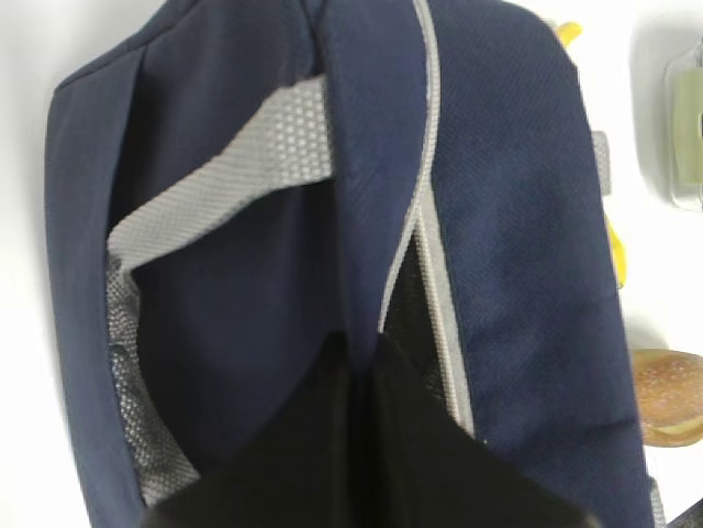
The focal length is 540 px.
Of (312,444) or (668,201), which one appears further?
(668,201)

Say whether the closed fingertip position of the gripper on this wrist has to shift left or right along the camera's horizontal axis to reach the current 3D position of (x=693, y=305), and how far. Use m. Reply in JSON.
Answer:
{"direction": "right", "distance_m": 0.289}

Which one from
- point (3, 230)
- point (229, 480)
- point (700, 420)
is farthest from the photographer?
point (700, 420)

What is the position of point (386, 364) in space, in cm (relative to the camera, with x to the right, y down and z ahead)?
(0.6, 2.2, 10.1)

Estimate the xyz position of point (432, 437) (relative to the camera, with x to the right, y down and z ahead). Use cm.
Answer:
(1.1, 2.7, 7.7)

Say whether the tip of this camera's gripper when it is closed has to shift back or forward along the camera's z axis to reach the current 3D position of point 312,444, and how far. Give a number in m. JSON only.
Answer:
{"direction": "back", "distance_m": 0.047}

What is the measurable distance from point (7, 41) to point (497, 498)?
0.33m

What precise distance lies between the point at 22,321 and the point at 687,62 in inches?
20.38

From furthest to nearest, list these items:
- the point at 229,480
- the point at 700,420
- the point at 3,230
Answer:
the point at 700,420, the point at 3,230, the point at 229,480

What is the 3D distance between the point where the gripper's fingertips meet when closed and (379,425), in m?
0.04

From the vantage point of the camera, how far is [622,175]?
1.438ft

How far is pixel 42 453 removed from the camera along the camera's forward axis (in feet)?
0.95

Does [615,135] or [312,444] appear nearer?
[312,444]

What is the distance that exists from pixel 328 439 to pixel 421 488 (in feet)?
0.06

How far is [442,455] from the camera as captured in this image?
0.236 ft

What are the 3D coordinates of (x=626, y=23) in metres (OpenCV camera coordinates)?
(0.222, -0.179, 0.440)

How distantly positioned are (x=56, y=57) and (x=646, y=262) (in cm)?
44.4

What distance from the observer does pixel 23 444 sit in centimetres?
28.5

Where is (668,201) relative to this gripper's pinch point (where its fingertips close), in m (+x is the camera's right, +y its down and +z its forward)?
(0.263, -0.069, 0.336)

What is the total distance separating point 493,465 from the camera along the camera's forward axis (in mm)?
70

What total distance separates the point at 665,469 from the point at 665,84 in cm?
31.9

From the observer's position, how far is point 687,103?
0.44 metres

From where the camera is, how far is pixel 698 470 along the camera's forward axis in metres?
0.46

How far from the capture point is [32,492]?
286 millimetres

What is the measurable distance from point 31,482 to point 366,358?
271 millimetres

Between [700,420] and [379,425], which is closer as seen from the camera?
[379,425]

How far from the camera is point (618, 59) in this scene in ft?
1.44
